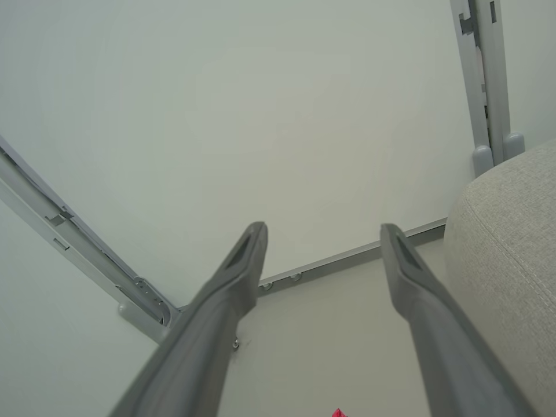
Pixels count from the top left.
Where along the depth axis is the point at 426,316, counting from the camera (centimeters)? 6.7 centimeters or so.
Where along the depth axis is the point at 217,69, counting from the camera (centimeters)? 55.1 centimeters or so.
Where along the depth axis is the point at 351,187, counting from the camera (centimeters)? 64.8 centimeters or so.
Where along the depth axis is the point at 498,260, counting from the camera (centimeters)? 26.1 centimeters or so.
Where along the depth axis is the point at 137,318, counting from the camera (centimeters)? 76.7 centimeters or so.
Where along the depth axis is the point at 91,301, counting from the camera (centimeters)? 70.0 centimeters or so.
